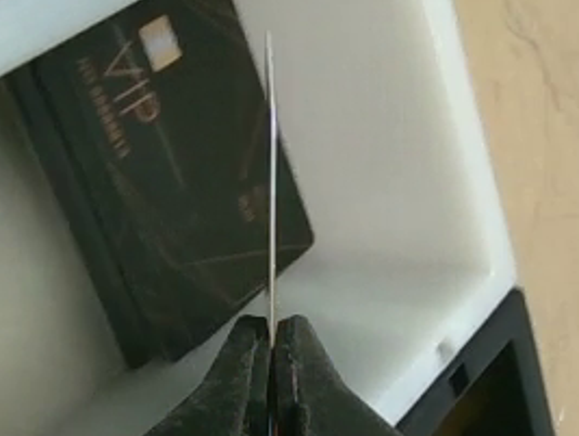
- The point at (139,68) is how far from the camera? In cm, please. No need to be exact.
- It's roughly 20 cm from the lens.
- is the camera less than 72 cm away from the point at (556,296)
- Yep.
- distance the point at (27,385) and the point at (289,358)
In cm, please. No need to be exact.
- I'd say 12 cm.
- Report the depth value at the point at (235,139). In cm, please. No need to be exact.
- Maybe 22 cm.
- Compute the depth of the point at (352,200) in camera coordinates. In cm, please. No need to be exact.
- Its depth is about 23 cm.
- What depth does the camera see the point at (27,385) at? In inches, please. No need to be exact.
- I'd say 8 in.
